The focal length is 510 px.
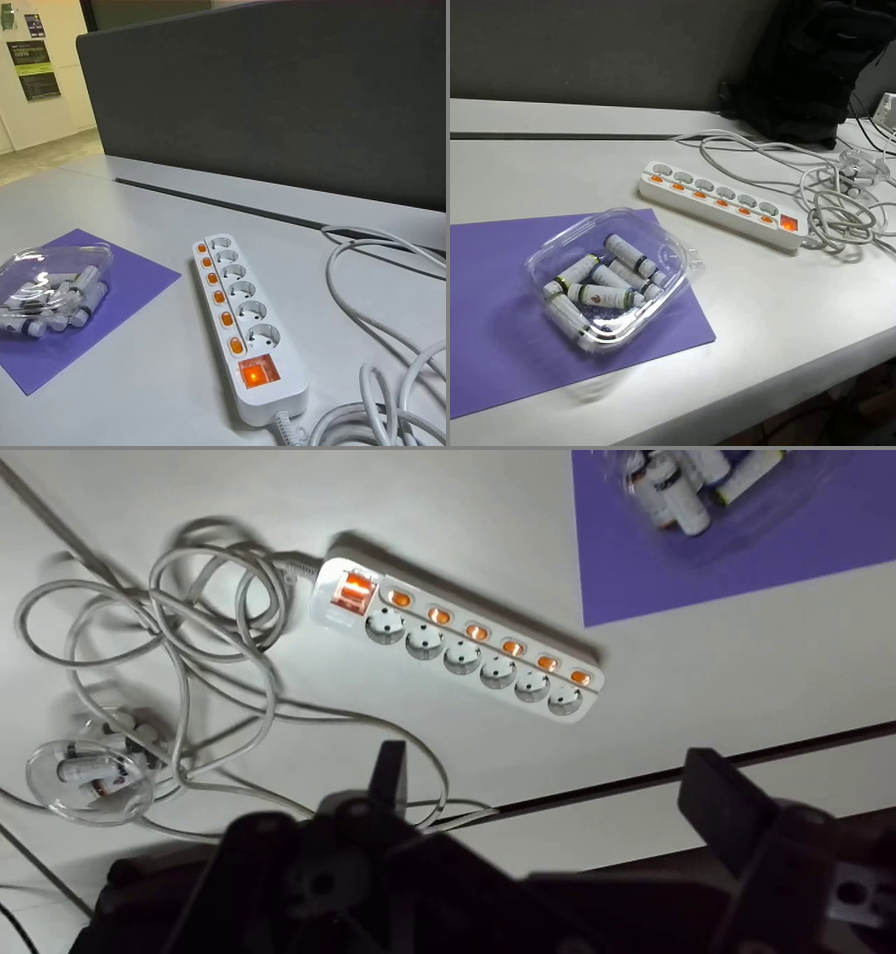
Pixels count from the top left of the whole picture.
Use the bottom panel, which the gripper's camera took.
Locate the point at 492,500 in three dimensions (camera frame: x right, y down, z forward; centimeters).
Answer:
(3.8, -18.7, 47.4)

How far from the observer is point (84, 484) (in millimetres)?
441

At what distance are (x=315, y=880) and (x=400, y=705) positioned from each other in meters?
0.479

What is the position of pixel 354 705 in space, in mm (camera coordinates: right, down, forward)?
(-109, 1, 584)

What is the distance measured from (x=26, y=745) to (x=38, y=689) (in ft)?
0.281

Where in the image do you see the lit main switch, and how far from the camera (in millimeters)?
(354, 591), 473 millimeters

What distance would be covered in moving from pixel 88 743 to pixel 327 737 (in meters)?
0.240

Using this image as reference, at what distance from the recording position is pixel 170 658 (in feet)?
1.682

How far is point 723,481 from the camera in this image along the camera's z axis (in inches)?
18.30

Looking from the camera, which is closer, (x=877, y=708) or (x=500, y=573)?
(x=500, y=573)

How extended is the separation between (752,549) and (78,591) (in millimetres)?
660

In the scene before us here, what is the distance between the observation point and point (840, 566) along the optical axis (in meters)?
0.535

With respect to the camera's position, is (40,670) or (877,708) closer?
(40,670)

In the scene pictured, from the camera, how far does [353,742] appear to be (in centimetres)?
60.9

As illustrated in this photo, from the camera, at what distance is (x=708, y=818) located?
14.6 centimetres

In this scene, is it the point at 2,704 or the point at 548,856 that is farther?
the point at 548,856

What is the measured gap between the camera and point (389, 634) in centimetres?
50.8

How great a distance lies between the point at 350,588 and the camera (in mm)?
472
